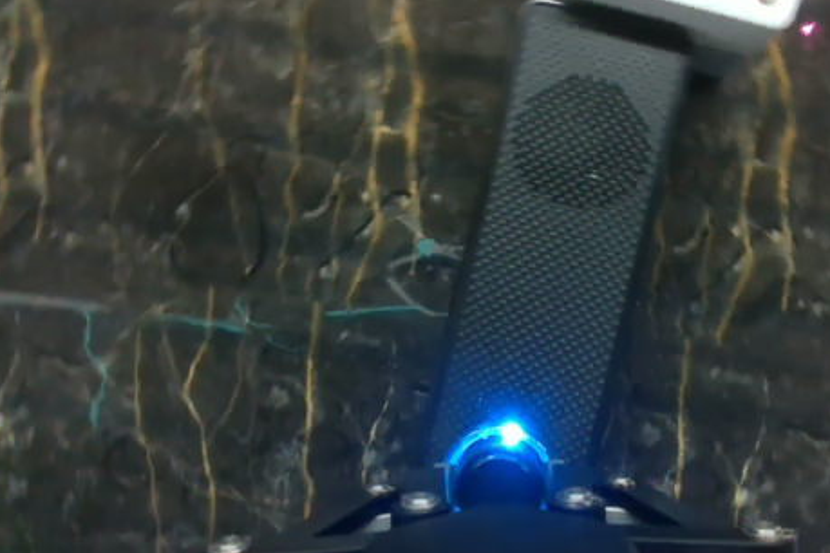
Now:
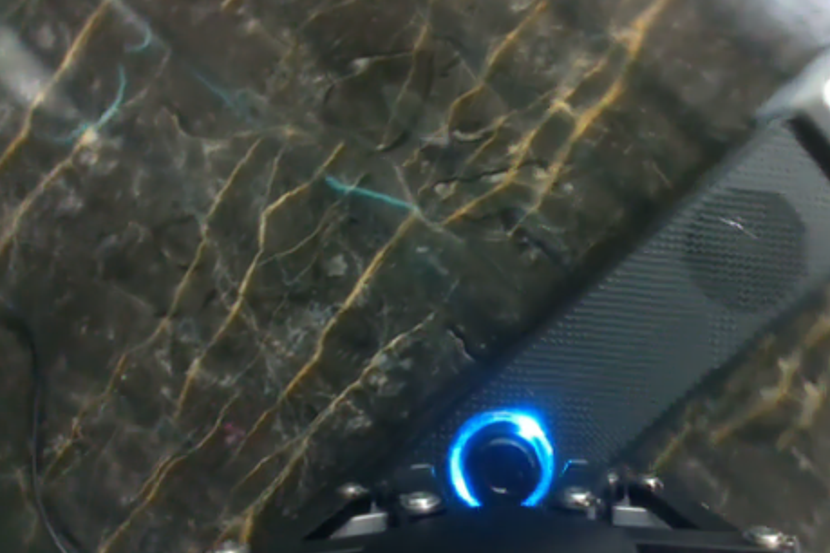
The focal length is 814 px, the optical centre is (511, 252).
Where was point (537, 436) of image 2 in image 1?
[523, 439]
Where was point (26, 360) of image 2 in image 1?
out of view
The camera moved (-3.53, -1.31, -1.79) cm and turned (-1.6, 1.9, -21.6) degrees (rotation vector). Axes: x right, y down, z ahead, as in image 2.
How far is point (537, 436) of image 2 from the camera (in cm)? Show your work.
In image 1: (523, 439)
Lens distortion: small
With the camera's turn undone = (523, 439) rotated by (1.6, -1.9, 21.6) degrees = (431, 402)
Shift in x = 431 − 537 = -106 px
Pixels from centre = 431 − 511 = -80 px
Depth = (focal length × move right − pixels from centre × move ahead) ÷ shift = (814 × (-3.53) − (-80) × (-1.79)) ÷ (-106) = (-2873.42 − 143.2) ÷ (-106) = -3016.62 ÷ (-106) = 28.5 cm
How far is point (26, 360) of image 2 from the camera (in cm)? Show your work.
In image 1: out of view, so can't triangulate
Depth ≈ 32.8 cm
